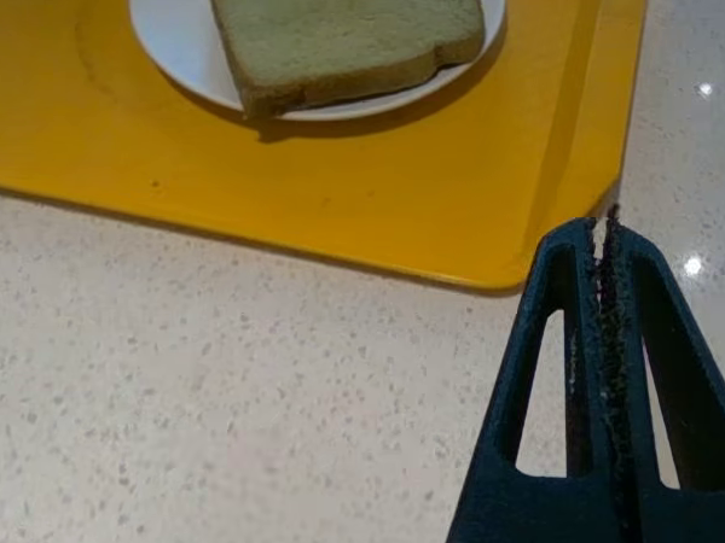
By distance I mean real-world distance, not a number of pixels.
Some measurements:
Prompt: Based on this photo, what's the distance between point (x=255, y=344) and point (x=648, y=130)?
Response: 22.1 cm.

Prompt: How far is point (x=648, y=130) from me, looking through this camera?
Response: 38.4 cm.

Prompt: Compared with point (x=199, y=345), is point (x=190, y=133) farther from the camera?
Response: Yep.

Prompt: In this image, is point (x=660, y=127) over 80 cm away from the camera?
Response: Nope.

